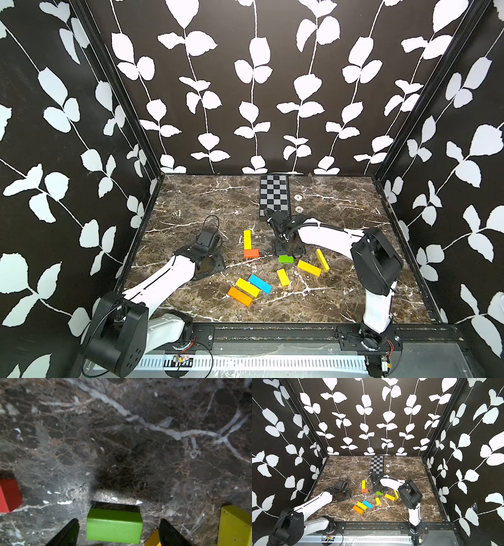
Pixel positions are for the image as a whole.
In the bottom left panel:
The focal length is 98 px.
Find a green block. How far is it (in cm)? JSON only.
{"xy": [114, 525], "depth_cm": 10.5}
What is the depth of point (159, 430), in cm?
9.4
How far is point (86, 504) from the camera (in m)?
0.115
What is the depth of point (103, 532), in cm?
10.7
